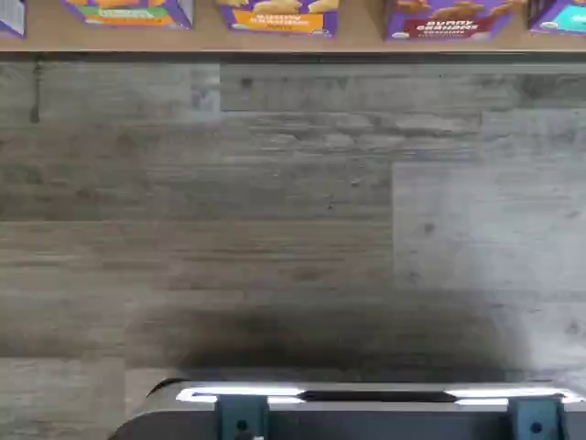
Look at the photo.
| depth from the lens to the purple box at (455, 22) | 68.0 cm |
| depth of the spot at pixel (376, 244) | 79.0 cm |
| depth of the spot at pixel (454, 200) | 78.5 cm |
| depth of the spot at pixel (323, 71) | 78.8 cm |
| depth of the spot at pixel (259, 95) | 79.2 cm |
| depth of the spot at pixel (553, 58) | 77.4 cm |
